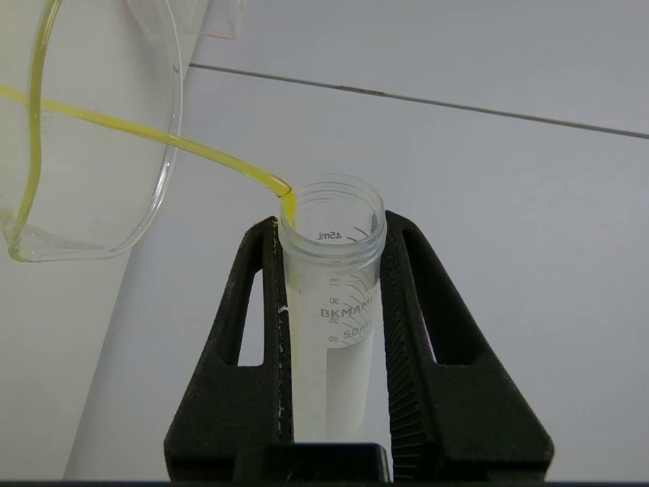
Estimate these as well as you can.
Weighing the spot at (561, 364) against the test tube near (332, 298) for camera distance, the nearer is the test tube near (332, 298).
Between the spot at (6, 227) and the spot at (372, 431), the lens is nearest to the spot at (6, 227).
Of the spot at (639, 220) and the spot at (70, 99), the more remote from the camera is the spot at (639, 220).
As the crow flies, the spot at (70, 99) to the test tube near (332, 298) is 21 centimetres.
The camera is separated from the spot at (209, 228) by 39 centimetres.
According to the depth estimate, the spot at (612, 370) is 37 centimetres from the camera.
